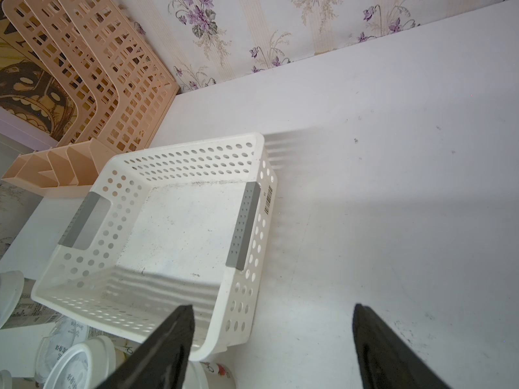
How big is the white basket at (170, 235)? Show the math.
Actual span ~ 22.1 cm
Opposite edges: (132, 339), (198, 141)
Span in pixels = sqrt((198 - 132)**2 + (339 - 141)**2) = 209 px
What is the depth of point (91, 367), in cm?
19.8
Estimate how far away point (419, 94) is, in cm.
29.7
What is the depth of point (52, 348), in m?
0.258
